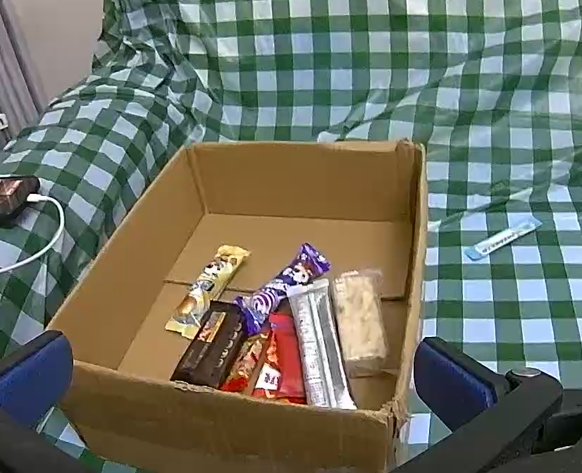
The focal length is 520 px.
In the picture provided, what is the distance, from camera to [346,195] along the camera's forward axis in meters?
0.60

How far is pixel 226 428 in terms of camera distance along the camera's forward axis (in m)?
0.34

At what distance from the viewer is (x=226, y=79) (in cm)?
82.0

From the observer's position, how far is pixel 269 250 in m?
0.60

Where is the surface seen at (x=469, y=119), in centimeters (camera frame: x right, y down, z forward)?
(25.0, -15.9, 69.1)

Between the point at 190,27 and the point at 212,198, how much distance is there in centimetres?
33.1

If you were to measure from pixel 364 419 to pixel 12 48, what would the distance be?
1.13m

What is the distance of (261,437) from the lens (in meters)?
0.34

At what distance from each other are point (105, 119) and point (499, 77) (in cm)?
54.7

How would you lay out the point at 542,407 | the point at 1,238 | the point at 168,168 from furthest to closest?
the point at 168,168 > the point at 1,238 > the point at 542,407

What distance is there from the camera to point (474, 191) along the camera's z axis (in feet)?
2.18

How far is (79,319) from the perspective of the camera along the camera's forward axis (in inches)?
16.74

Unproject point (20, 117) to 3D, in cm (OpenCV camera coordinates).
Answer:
(-61.5, -27.1, 107.4)

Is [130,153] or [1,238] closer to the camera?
[1,238]

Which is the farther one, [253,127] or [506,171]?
[253,127]

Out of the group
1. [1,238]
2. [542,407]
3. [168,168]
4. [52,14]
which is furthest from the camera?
[52,14]

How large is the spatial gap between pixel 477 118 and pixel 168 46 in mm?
503

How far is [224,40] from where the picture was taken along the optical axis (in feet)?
2.62

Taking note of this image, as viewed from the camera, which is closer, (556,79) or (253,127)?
(556,79)

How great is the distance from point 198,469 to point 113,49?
81.7cm

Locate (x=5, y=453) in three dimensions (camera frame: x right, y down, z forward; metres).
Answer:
(-0.039, 0.031, 0.061)

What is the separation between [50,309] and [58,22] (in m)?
0.82

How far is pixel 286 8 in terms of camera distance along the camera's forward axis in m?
0.77
